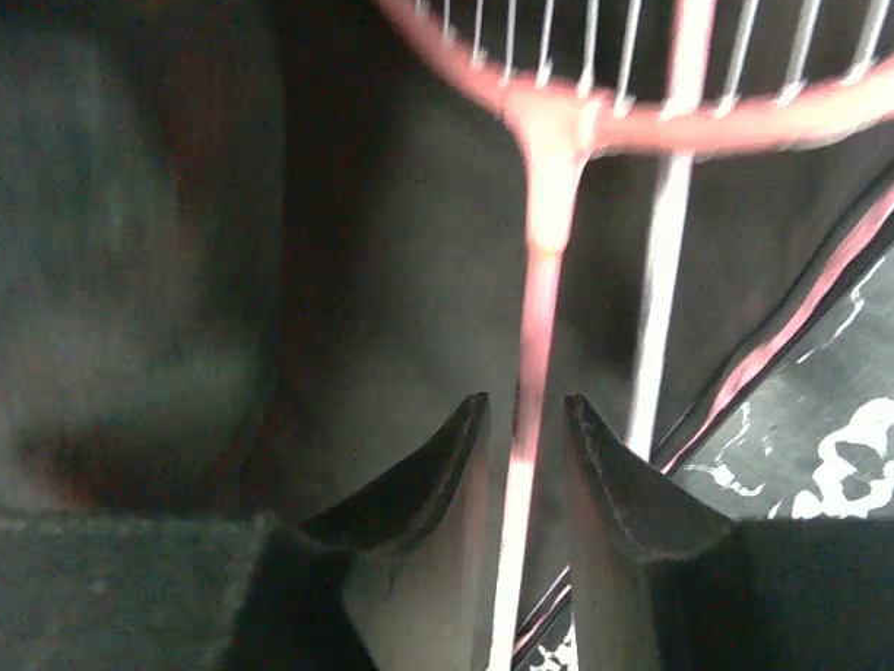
L/R of the thin white racket shaft near (697, 48) w.r.t. gripper: right
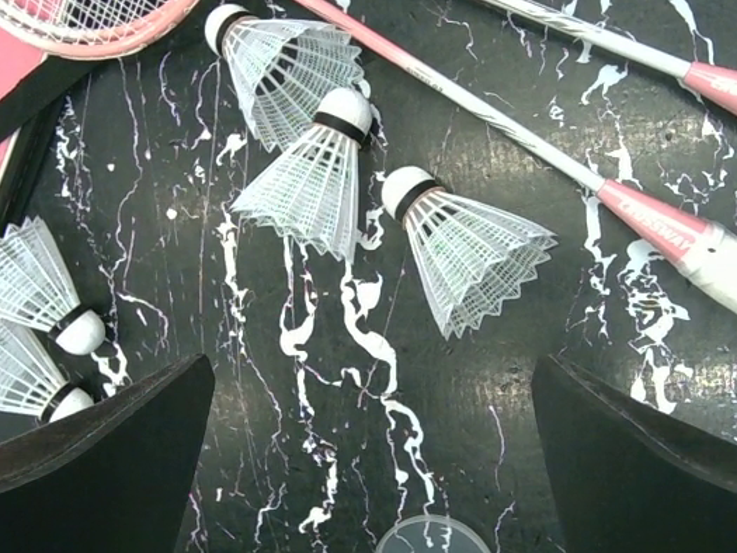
L/R of the white feather shuttlecock near (2, 375) w.r.t. gripper: left
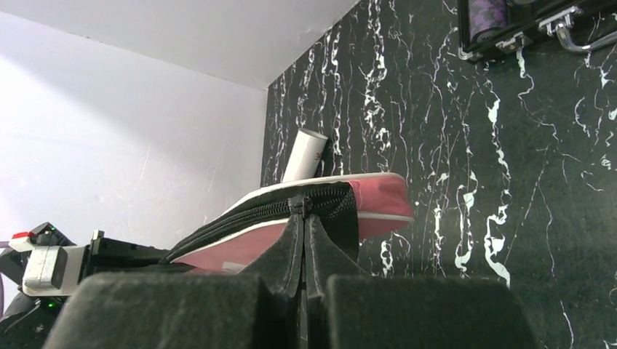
L/R of the pink bag near (380, 188) w.r.t. gripper: right
